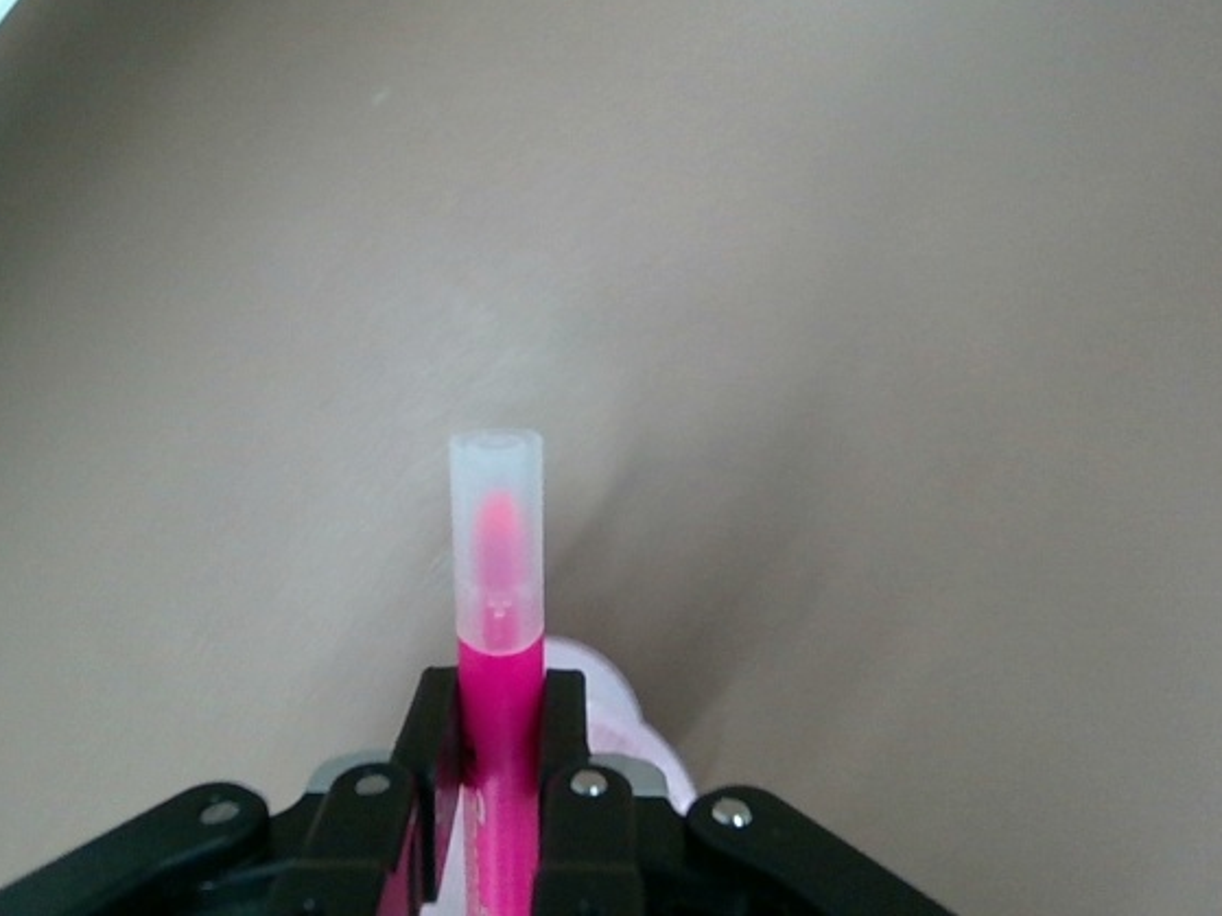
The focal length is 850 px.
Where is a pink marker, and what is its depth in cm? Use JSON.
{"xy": [495, 466], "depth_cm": 13.8}
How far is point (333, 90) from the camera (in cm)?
34.1
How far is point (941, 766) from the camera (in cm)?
32.6
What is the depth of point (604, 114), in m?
0.346
